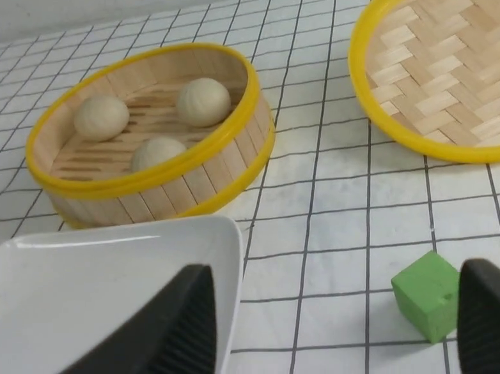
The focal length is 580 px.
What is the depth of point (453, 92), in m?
0.504
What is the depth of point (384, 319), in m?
0.373
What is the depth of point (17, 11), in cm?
91.5
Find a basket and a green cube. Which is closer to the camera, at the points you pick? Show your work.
Basket: pixel (103, 196), depth ≈ 46.7 cm
Green cube: pixel (424, 283), depth ≈ 34.3 cm
Comparison: 34.3 < 46.7
Closer: green cube
